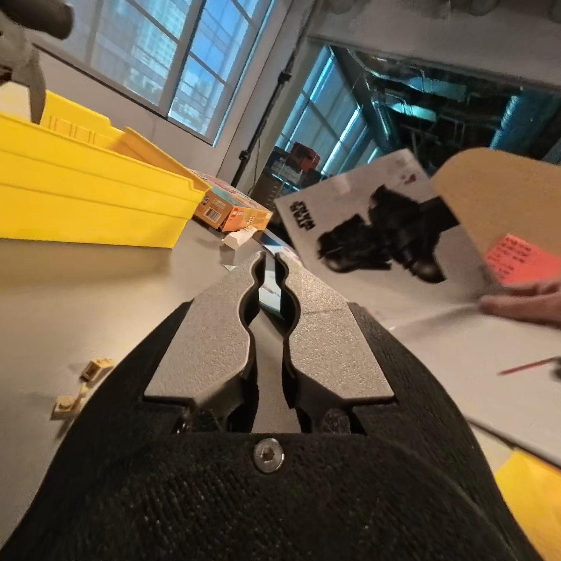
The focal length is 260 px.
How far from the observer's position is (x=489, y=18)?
7.239 feet

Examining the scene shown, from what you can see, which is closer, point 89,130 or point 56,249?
point 56,249

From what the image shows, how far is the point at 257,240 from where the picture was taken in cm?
63.0

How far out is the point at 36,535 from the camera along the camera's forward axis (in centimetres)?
4.3

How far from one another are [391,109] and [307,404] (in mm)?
5828

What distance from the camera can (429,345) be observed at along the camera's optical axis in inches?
7.83

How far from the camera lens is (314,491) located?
4.6 centimetres

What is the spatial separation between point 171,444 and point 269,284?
0.382 m

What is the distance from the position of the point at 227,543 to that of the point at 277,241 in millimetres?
707

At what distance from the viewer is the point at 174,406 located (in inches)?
2.47

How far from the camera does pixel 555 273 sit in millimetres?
368

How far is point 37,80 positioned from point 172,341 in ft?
1.002

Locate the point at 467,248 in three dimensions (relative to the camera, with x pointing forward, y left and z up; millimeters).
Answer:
(264, -186, 32)

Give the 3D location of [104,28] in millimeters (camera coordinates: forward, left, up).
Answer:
(2099, 1510, 2150)

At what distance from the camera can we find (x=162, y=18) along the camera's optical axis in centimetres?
234.0

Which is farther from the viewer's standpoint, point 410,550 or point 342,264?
point 342,264

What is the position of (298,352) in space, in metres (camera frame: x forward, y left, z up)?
(0.077, -0.005, -0.021)

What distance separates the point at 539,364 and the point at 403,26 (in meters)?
3.620

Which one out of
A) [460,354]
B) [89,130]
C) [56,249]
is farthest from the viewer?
[89,130]

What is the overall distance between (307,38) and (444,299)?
4.093 metres

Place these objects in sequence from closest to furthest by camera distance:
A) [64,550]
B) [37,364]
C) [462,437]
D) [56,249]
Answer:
1. [64,550]
2. [462,437]
3. [37,364]
4. [56,249]

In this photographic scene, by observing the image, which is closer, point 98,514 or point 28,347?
point 98,514

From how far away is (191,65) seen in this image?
8.955ft
